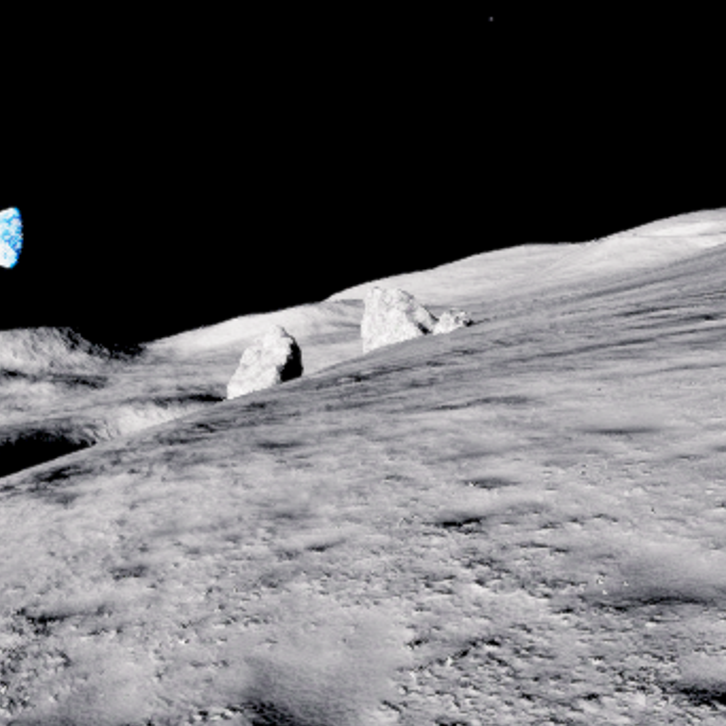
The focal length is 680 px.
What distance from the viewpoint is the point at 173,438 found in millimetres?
17318

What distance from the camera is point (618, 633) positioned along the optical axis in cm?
467

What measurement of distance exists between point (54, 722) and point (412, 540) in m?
3.44

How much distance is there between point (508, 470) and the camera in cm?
821

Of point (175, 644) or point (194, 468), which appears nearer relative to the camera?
point (175, 644)

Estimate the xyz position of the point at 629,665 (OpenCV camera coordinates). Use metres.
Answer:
(1.43, 1.69, 4.34)

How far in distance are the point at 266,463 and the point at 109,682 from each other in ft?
20.3

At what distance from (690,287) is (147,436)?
18.0m

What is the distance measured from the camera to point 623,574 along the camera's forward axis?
539 cm

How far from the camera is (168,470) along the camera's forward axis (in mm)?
12567

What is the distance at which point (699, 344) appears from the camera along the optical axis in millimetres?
12983

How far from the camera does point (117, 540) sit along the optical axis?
345 inches

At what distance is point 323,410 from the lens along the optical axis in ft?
51.3

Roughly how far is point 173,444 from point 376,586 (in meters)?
11.1

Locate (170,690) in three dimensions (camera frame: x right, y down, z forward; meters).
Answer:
(-1.39, 2.31, 4.82)

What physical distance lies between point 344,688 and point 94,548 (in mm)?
5305

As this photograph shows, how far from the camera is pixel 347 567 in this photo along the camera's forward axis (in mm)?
6436

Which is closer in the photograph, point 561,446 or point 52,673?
point 52,673

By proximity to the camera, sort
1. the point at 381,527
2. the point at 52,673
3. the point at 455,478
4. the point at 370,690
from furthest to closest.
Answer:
1. the point at 455,478
2. the point at 381,527
3. the point at 52,673
4. the point at 370,690

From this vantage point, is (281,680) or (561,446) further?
(561,446)

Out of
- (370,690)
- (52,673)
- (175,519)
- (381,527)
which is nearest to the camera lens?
(370,690)

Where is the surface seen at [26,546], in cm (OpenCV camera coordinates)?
(-498, 273, 950)

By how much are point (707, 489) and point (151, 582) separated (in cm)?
526
